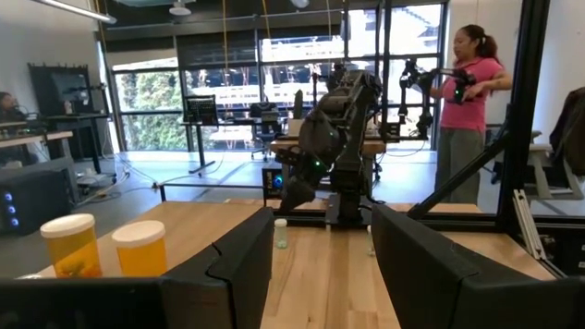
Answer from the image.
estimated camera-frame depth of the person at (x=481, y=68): 1.89 m
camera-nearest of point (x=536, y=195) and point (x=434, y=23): point (x=536, y=195)
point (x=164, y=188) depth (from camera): 3.44 m
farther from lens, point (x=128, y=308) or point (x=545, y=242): point (x=545, y=242)
